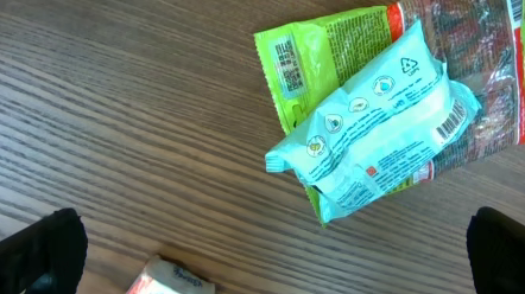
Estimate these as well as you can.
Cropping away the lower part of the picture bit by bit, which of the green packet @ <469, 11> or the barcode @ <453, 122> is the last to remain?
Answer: the green packet
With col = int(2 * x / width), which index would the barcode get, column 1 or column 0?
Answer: column 1
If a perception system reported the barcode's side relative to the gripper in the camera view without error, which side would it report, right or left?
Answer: right
